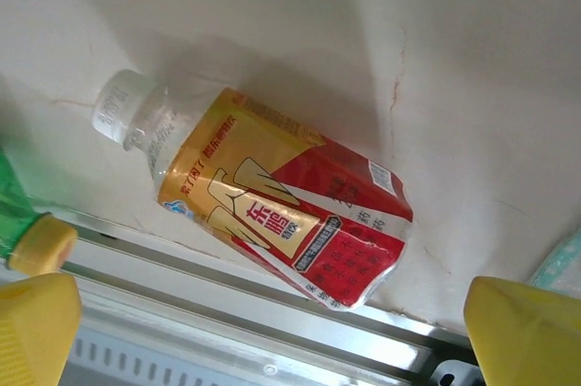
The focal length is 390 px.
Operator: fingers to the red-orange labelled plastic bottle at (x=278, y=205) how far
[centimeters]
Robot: approx 4.8 cm
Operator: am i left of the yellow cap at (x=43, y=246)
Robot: no
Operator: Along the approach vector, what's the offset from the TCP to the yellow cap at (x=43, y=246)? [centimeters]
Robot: About 8.0 cm.
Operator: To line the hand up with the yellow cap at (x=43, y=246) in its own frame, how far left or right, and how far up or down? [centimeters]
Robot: Left by 11.2 cm / down by 5.3 cm.
